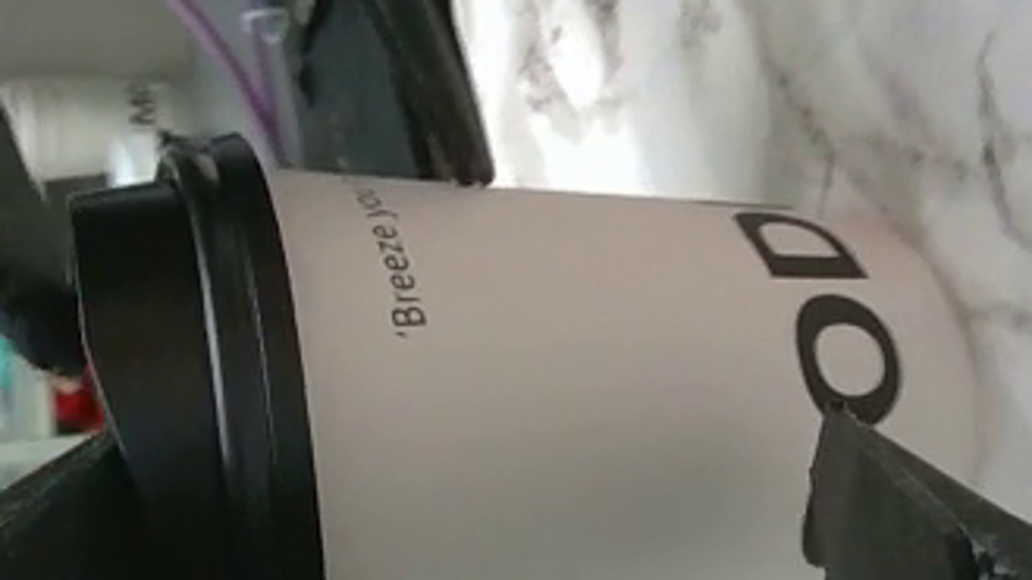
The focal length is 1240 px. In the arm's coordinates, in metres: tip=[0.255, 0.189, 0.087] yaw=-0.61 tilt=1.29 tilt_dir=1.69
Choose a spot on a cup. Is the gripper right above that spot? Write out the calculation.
Cup: at (472, 446)
Where the gripper would land: (550, 451)
Gap right in the picture ~ 0.004 m
Gap up in the picture ~ 0.003 m
Picture right, in the arm's axes = (cos(yaw), sin(yaw)) = (cos(-0.61), sin(-0.61)) = (0.820, -0.573)
Picture up, in the arm's axes = (-sin(yaw), cos(yaw)) = (0.573, 0.820)
Move = gap right * picture right + gap up * picture up = 0.004 * (0.820, -0.573) + 0.003 * (0.573, 0.820) = (0.005, 0.000) m
Target = tip + move = (0.255, 0.189) + (0.005, 0.000) = (0.260, 0.189) m
Length of the move = sqrt(0.005**2 + 0.000**2) = 0.005 m
Lined up (within 0.02 m)? 0.005 < 0.02, so yes
